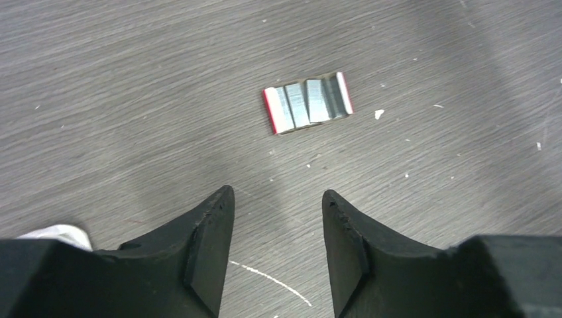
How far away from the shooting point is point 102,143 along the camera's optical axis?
217mm

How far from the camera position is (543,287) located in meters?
0.03

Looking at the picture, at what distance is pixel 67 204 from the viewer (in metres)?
0.21

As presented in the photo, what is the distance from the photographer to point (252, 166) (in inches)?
9.36

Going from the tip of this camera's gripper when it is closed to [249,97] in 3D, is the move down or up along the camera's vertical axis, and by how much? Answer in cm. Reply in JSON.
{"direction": "up", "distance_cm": 7.2}

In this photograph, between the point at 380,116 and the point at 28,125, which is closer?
the point at 28,125

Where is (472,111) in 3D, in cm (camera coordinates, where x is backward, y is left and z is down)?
(-28.3, -19.2, -4.9)

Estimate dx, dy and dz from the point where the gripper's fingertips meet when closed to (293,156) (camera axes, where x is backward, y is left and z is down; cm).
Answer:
(-9.6, -1.4, -2.1)

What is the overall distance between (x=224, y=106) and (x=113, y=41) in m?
0.10

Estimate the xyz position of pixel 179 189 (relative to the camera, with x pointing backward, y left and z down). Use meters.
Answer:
(-0.226, 0.080, 0.022)

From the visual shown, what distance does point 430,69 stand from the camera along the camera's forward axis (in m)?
0.28

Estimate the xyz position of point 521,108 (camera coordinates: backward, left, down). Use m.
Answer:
(-0.295, -0.251, -0.055)

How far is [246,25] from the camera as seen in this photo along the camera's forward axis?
0.799ft

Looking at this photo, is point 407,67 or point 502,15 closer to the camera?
point 407,67

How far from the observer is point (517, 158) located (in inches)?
11.43

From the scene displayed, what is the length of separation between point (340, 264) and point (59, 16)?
0.27 m

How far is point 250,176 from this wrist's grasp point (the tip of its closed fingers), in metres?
0.09

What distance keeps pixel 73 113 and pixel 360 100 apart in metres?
0.23

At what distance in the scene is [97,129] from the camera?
0.22m

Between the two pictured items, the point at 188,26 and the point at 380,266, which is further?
the point at 188,26

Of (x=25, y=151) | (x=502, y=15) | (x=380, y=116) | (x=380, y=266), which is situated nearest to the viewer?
(x=380, y=266)

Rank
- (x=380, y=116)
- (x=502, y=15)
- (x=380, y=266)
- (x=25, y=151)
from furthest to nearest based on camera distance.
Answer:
(x=502, y=15) > (x=380, y=116) > (x=25, y=151) > (x=380, y=266)

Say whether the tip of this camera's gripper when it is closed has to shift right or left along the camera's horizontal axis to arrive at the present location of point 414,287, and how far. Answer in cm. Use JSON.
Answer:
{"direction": "right", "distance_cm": 2.7}

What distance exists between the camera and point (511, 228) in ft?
0.93

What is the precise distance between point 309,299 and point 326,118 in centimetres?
15.4

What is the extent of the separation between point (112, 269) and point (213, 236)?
60 mm

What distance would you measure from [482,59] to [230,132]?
264mm
